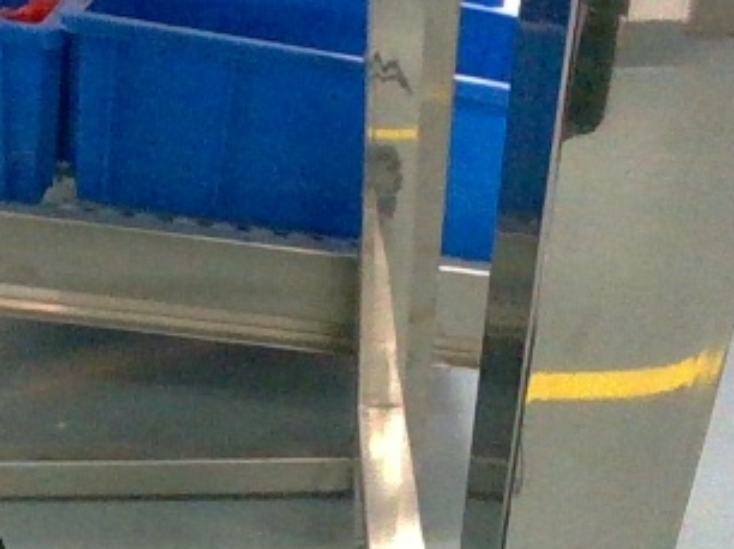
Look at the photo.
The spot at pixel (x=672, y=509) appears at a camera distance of 7.9 in.
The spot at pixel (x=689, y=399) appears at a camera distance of 7.2 in.
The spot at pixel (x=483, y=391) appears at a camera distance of 8.0 in.
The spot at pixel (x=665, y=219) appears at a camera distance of 6.8 in.
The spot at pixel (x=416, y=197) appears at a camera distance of 25.6 in.
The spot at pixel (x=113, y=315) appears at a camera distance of 33.9 in.
